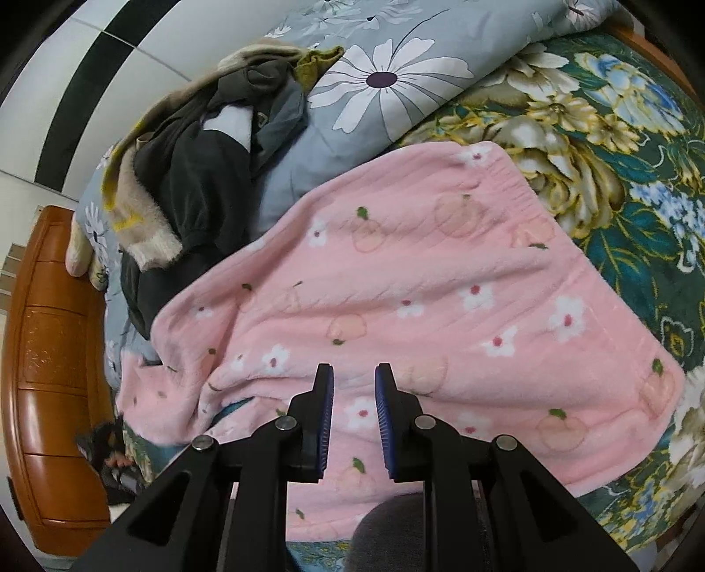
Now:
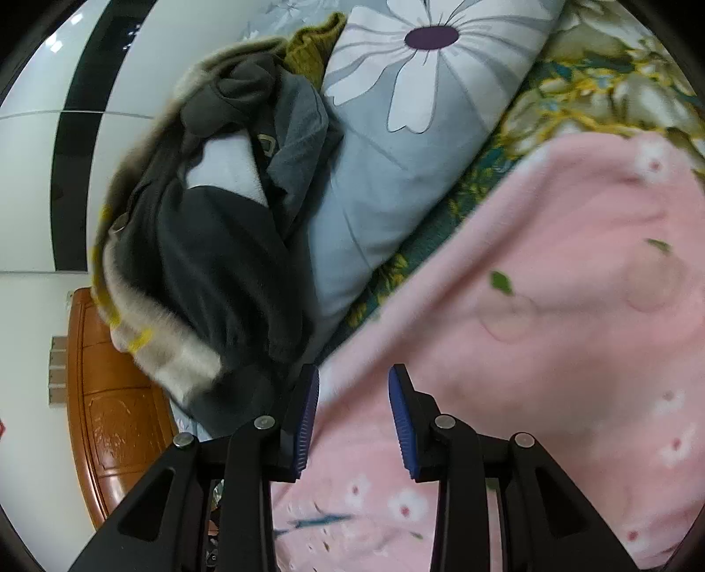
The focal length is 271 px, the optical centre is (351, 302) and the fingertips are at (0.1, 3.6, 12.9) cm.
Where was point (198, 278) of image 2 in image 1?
[193, 181]
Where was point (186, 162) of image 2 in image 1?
[206, 113]
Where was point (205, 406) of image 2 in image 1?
[152, 282]
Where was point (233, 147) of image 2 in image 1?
[241, 114]
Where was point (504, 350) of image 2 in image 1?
[362, 257]
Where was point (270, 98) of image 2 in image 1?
[274, 91]
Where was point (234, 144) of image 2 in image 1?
[242, 113]
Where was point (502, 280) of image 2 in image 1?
[363, 212]
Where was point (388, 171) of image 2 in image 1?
[323, 150]
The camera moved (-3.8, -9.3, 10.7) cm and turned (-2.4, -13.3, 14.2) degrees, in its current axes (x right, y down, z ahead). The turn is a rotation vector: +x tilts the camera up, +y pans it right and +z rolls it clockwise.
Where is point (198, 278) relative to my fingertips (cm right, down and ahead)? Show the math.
Same point in image 1: (193, 181)
Lens distortion: too large to triangulate
Estimated depth ≈ 18.0 cm
Right of the camera ≈ -11.5 cm
Down from the camera ≈ -1.8 cm
Offset = (right, down, depth) − fingertips = (-11.5, -1.8, 18.0) − (0.1, 3.6, 12.9) = (-11.6, -5.4, 5.1) cm
Would closing now pinch that exact spot? no
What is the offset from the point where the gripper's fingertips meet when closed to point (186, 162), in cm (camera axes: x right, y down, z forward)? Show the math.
Same point in image 1: (206, 113)
Lens distortion: too large to triangulate
Estimated depth ≈ 19.8 cm
Right of the camera ≈ -15.9 cm
Down from the camera ≈ -13.5 cm
Offset = (right, down, depth) − fingertips = (-15.9, -13.5, 19.8) − (0.1, 3.6, 12.9) = (-16.0, -17.1, 6.9) cm
Would closing now pinch that exact spot? no
